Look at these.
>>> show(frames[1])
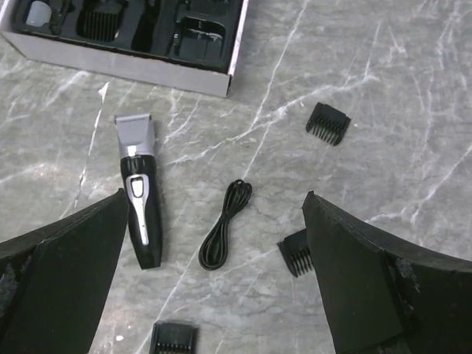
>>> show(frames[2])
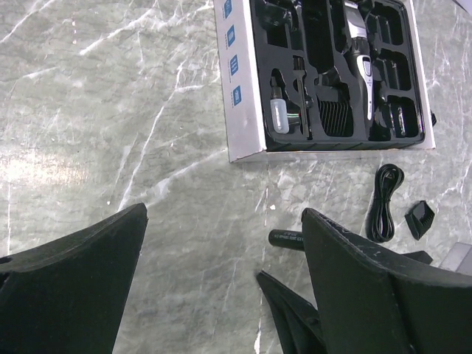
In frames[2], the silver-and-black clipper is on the right.
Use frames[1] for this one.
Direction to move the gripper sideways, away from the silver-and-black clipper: right.
